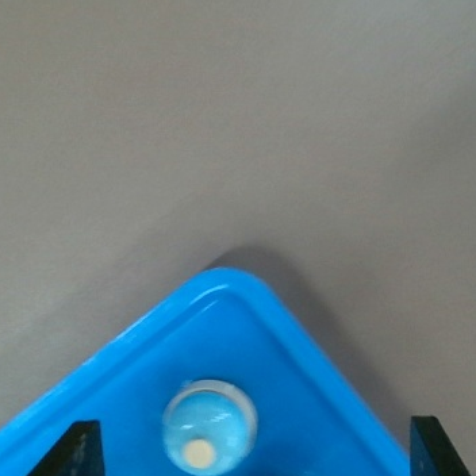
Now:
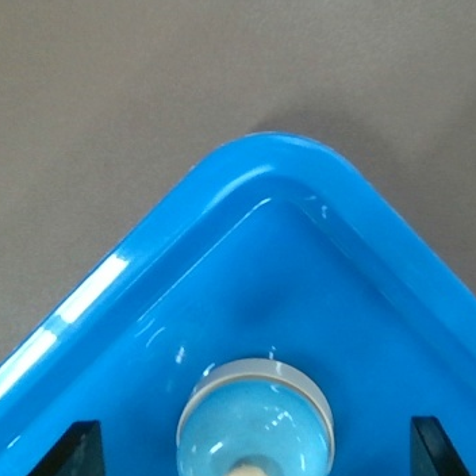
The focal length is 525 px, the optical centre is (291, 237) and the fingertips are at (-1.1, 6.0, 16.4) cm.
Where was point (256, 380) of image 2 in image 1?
[211, 393]
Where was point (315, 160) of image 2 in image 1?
[250, 287]
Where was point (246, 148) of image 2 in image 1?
[215, 274]
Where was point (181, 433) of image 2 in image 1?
[167, 417]
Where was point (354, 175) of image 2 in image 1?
[270, 297]
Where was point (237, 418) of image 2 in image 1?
[197, 413]
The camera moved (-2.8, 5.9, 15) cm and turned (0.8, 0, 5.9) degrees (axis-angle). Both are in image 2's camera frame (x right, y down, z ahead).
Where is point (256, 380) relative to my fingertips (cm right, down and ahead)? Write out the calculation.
In image 1: (211, 393)
Lens distortion: small, but the point shifts too little to triangulate reliably
Depth ≈ 18.2 cm
Right of the camera = (x − centre x) × depth ÷ focal length = (256 − 291) × 18.2 ÷ 525 = -1.2 cm
Down from the camera = (y − centre y) × depth ÷ focal length = (380 − 237) × 18.2 ÷ 525 = 5.0 cm
Offset = (right, down, depth) − fingertips = (-1.2, 5.0, 18.2) − (-1.1, 6.0, 16.4) = (-0.1, -1.0, 1.8) cm
Between the fingers? no
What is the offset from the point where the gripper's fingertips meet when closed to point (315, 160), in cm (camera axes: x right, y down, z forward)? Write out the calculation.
In image 1: (250, 287)
Lens distortion: small
With the camera's turn undone = (250, 287) rotated by (-0.8, 0, -5.9) degrees = (256, 298)
Disparity in y = 298 − 160 = 138 px
Pixels from centre = 298 − 237 = 61 px
Depth = (focal length × move down − pixels from centre × move ahead) ÷ disparity = (525 × 5.9 − 61 × 15) ÷ 138 = (3097.5 − 915) ÷ 138 = 2182.5 ÷ 138 = 15.8 cm
Right of the camera = (x − centre x) × depth ÷ focal length = (315 − 291) × 15.8 ÷ 525 = 0.7 cm
Down from the camera = (y − centre y) × depth ÷ focal length = (160 − 237) × 15.8 ÷ 525 = -2.3 cm
Offset = (right, down, depth) − fingertips = (0.7, -2.3, 15.8) − (-1.1, 6.0, 16.4) = (1.8, -8.3, -0.6) cm
Between the fingers? no
